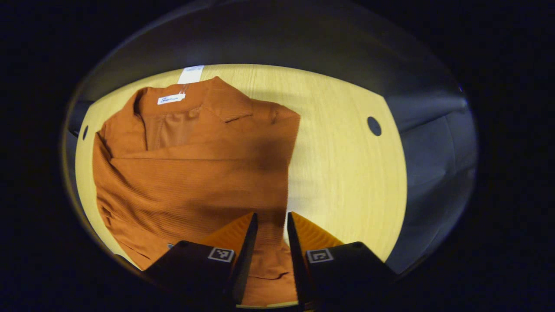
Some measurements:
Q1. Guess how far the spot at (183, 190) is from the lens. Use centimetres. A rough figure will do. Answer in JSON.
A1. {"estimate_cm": 13}

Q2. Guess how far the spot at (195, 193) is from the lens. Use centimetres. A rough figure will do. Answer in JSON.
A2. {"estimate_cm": 14}

